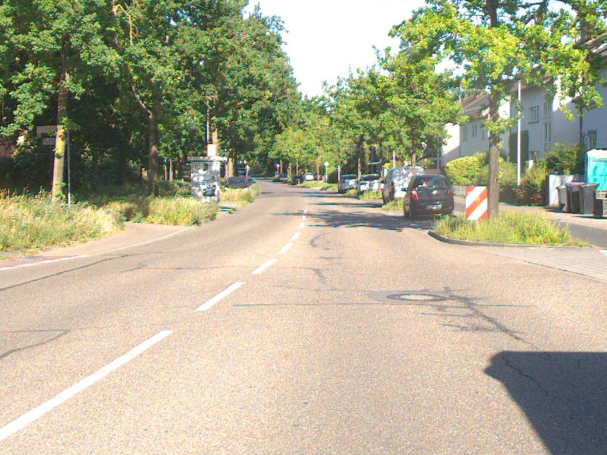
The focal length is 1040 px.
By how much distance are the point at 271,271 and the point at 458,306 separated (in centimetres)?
493

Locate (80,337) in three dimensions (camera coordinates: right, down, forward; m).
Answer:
(-2.15, 1.01, 10.22)

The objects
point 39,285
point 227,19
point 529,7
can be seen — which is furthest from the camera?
point 227,19

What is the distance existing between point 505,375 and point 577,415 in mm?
1386

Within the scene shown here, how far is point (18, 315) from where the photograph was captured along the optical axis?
12079mm

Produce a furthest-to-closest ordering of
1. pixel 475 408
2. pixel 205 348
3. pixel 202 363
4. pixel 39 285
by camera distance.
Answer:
pixel 39 285
pixel 205 348
pixel 202 363
pixel 475 408

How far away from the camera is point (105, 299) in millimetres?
13219

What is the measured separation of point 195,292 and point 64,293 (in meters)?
1.88

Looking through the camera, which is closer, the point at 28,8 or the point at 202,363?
the point at 202,363

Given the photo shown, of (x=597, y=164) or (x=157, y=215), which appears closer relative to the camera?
(x=157, y=215)

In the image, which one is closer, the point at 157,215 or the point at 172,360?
the point at 172,360

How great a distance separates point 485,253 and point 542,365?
1201 centimetres

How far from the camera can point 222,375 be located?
8143 millimetres

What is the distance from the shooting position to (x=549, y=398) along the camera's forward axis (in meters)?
7.36

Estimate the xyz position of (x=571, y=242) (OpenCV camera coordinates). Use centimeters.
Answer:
(586, 33, 2263)

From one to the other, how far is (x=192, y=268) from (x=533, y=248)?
7.57m

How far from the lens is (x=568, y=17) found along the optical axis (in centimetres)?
2429

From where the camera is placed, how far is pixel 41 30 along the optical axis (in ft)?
84.7

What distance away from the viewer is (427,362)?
8775 millimetres

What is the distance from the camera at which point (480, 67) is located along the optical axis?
2407 cm

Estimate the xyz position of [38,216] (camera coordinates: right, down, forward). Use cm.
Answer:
(-657, -27, 2615)

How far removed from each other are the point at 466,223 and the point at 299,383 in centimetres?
1759

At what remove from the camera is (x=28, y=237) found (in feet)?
76.0
